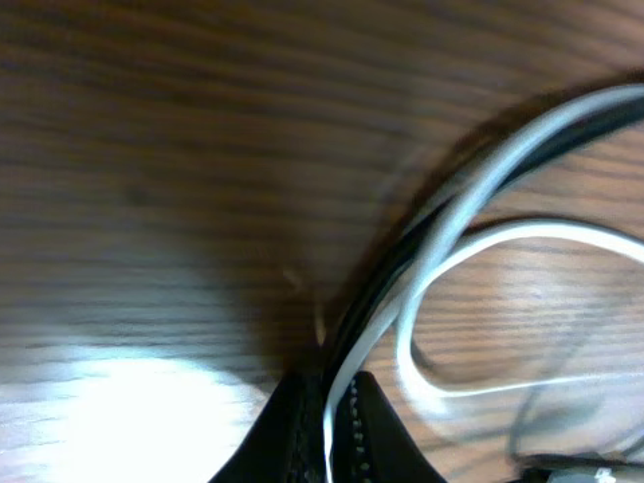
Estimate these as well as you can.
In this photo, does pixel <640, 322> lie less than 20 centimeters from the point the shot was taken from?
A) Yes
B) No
A)
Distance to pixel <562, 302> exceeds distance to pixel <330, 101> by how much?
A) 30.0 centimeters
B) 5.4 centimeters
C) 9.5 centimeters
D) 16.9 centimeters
B)
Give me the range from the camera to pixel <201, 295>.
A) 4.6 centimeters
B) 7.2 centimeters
B)
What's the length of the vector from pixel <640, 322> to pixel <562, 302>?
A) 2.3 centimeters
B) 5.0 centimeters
B)
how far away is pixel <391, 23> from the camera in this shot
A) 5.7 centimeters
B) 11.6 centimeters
A)
